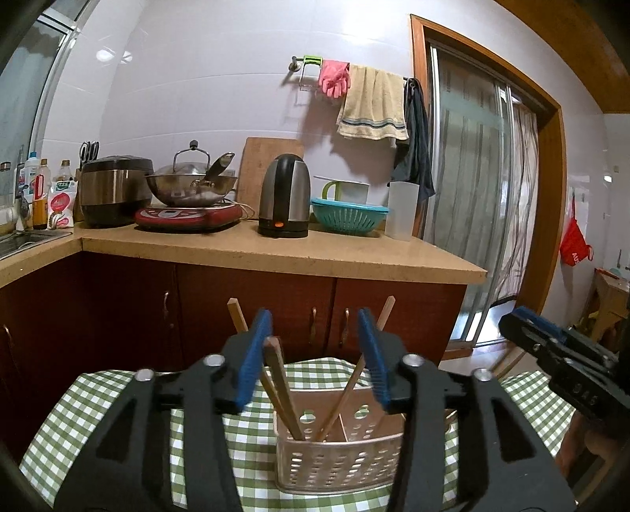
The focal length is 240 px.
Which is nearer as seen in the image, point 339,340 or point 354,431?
point 354,431

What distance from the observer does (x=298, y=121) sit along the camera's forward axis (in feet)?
3.105

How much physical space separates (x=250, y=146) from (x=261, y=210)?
0.450 metres

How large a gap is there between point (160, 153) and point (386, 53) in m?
1.218

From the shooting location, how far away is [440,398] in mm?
60

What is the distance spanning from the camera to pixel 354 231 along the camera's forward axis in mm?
821

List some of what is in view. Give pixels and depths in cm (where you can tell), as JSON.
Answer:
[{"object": "pale perforated plastic utensil holder", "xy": [338, 461], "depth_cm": 15.4}, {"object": "kitchen counter", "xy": [275, 247]}, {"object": "sliding glass door", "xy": [480, 205]}, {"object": "green checked tablecloth", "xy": [86, 425]}, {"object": "kettle", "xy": [284, 196], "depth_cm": 61.4}]

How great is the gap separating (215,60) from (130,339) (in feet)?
4.067

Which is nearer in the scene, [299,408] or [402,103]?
[299,408]

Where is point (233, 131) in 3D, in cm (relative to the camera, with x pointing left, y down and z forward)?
(35.7, -54.2, 93.5)

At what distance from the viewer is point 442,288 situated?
1.803ft

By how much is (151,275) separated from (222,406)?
22.20 inches

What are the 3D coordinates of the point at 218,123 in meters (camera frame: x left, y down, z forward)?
(0.433, -0.587, 0.919)

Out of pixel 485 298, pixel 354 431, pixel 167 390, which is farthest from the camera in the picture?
pixel 485 298

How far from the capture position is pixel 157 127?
88.8 centimetres

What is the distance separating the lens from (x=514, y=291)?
1613 millimetres

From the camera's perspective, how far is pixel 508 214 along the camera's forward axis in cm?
120.5

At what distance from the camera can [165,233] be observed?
57.4 cm
